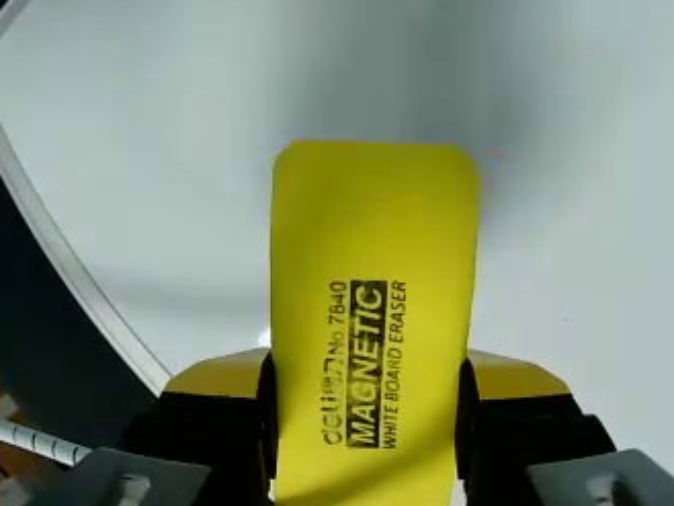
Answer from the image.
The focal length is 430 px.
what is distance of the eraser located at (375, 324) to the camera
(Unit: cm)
Roughly 9.3 cm.
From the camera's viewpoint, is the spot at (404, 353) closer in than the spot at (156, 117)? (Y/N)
Y.
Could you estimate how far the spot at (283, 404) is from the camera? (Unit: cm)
That's 9.8 cm.
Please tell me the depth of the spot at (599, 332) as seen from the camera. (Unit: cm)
It's about 17.7 cm away.
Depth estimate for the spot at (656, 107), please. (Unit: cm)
That's 15.0 cm.
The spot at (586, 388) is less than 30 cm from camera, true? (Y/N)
Y.
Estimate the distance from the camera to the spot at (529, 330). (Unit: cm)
17.8 cm.
